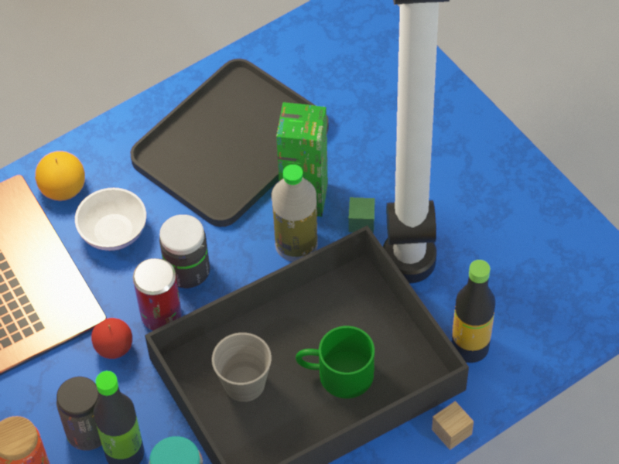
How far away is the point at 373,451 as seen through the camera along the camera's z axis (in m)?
2.505

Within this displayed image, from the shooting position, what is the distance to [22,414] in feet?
8.375

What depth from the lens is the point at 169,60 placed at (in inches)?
150.47

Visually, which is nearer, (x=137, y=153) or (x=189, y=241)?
(x=189, y=241)

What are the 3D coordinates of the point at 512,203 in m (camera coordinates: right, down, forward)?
(0.339, -0.047, 2.752)

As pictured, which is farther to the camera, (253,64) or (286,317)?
(253,64)

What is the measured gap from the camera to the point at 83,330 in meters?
2.620

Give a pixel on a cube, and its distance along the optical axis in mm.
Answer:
[452, 425], 2478 mm

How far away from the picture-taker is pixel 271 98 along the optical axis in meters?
2.882

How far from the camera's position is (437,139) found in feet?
9.280

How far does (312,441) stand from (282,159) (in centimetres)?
45.1

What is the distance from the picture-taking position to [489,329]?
2.519 m

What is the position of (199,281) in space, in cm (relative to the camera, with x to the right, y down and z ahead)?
(-17.8, 8.1, 266.2)

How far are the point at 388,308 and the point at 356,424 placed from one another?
10.20 inches

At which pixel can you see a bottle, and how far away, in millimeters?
(294,215), 2583 millimeters

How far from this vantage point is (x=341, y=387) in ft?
8.284

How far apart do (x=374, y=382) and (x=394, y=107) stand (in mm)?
544

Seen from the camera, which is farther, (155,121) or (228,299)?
(155,121)

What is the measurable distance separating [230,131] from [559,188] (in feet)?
1.870
